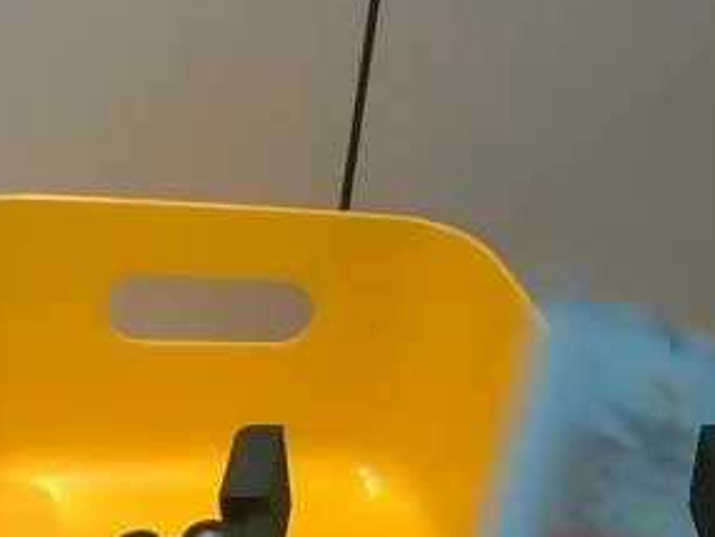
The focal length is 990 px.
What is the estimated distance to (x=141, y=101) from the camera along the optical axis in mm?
385

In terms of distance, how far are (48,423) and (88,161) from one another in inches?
4.09

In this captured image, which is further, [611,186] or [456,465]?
[611,186]

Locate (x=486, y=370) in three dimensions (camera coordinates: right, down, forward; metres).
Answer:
(0.049, 0.038, 0.366)

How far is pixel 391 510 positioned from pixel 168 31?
0.21 metres

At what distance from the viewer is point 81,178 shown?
397 millimetres

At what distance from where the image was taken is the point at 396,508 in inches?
16.14

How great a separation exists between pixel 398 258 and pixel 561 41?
4.45 inches

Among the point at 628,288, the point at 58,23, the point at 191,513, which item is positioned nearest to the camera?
the point at 58,23

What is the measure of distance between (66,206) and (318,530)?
15.9cm

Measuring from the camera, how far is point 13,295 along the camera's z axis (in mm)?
366

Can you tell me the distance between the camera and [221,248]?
37.8 centimetres

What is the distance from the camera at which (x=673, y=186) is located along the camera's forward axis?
445 mm

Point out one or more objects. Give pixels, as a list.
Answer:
- blurred tube [618, 440]

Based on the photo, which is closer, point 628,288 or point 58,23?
point 58,23

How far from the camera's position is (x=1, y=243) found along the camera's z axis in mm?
355

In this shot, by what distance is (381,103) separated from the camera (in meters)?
0.40

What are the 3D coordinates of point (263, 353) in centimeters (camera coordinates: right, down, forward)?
(-3.7, 3.4, 40.0)
